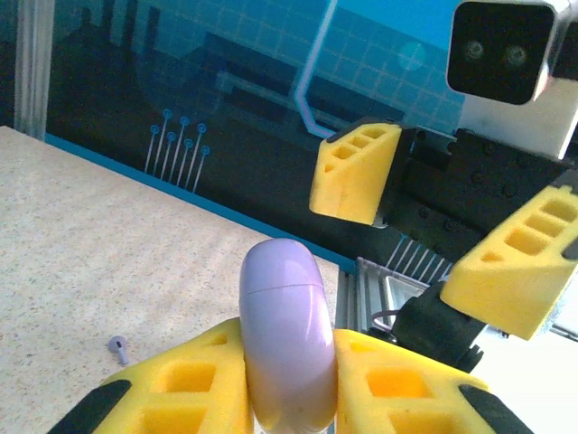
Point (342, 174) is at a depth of 164 mm.
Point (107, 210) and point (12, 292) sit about 212 mm from each other.
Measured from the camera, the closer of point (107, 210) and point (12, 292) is point (12, 292).
